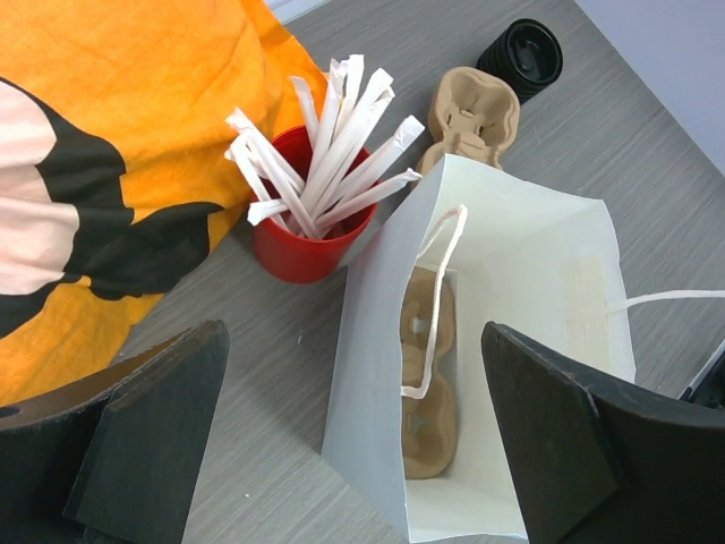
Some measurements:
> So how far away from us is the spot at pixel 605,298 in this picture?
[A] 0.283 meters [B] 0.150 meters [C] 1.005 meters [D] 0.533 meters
[A]
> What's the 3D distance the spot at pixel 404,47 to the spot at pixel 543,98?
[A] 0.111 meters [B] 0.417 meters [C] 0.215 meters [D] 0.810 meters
[C]
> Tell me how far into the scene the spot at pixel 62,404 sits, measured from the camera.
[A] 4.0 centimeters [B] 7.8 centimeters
[B]
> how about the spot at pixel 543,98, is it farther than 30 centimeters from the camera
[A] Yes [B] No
[A]
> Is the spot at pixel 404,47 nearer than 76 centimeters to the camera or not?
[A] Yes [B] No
[A]
